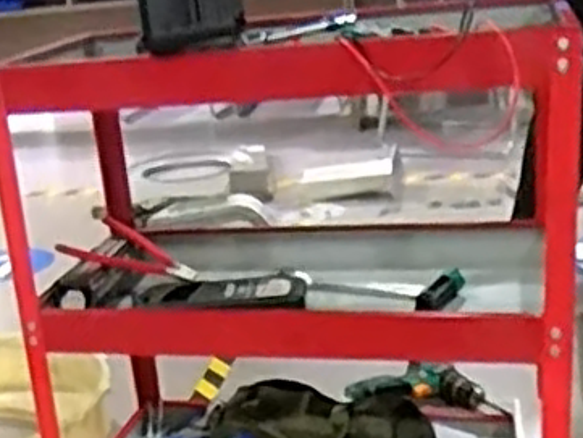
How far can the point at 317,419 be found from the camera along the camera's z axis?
1.376 metres

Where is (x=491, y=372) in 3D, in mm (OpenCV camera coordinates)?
(333, 258, 1698)

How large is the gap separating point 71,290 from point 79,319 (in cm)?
6.1

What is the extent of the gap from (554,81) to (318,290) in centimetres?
46.5

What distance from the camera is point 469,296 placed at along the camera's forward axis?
131.2cm

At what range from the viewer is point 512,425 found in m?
1.467

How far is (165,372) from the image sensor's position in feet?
6.163

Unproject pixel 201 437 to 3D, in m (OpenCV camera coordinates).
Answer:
(-0.136, 0.328, 1.480)

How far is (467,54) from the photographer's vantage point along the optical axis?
0.943 m

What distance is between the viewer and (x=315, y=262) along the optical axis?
1510 millimetres

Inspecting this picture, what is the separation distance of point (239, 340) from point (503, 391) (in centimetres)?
61.8

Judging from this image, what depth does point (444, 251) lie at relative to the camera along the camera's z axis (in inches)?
57.86

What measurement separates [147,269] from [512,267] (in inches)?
20.03

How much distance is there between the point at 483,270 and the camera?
1419 millimetres

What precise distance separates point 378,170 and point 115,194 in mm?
1623

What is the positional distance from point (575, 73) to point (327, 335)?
440 mm

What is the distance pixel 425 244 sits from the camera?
4.767 ft

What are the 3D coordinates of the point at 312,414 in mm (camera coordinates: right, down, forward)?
(29, 276, 1401)
